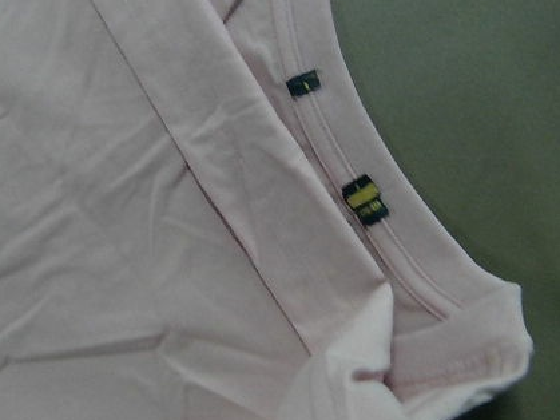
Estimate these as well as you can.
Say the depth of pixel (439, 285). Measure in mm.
232 millimeters.

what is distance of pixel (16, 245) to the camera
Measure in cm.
25.8 centimeters.

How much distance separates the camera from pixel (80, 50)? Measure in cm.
25.4 centimeters.

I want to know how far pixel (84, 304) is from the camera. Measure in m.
0.253 meters.

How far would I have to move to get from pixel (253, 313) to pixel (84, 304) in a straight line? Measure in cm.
7.1 centimeters.

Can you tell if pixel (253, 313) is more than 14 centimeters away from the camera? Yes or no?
Yes.

